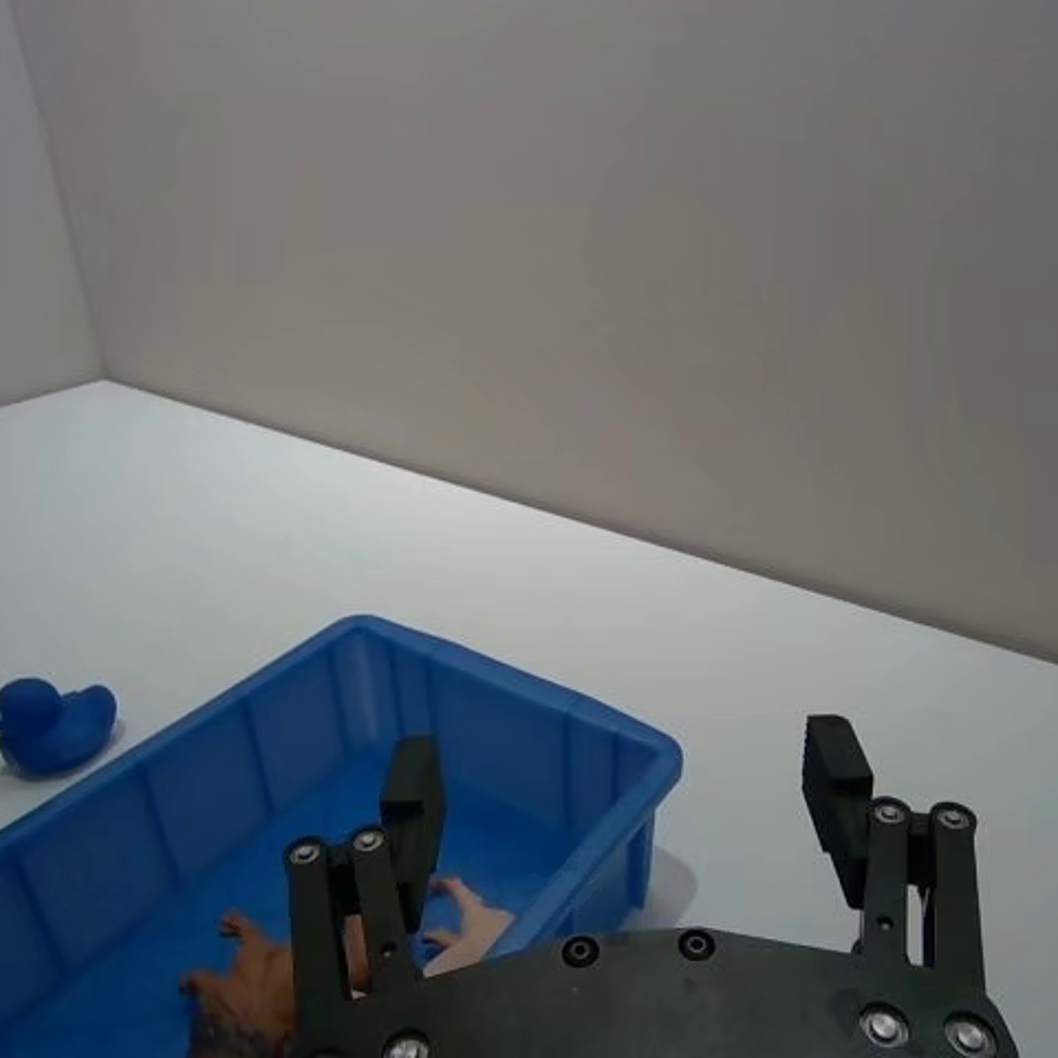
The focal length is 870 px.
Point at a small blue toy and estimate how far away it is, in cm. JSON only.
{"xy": [56, 732], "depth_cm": 40.4}
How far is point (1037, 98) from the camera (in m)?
0.40
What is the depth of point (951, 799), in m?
0.40
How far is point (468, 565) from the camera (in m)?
0.59
